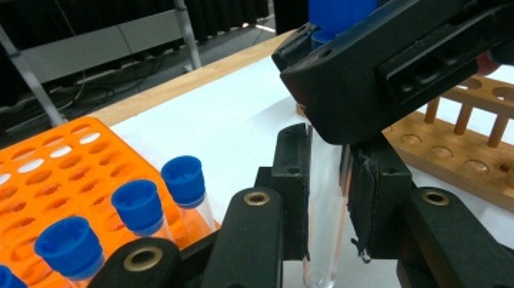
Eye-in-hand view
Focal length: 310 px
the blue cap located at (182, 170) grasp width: 1.4 cm
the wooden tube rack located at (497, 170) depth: 25.8 cm
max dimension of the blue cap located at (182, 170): 2.2 cm
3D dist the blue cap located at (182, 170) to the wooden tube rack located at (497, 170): 25.1 cm
